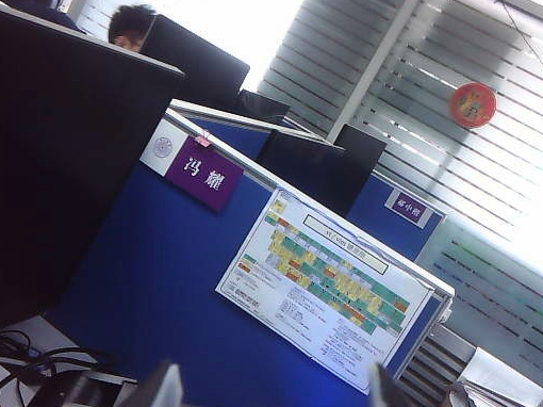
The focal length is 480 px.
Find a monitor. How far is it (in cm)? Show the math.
Location: (214, 74)
Opposite edges: (144, 41), (235, 95)
Size in the image = √((235 − 144)² + (95 − 41)²) = 106 px
True size ≈ 29.6 cm
Distance = focal length × true size / size in the image = 480 × 29.6 / 106 = 134.0 cm
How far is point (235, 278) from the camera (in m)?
0.810
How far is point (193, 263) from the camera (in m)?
0.831
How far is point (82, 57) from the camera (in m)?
0.441
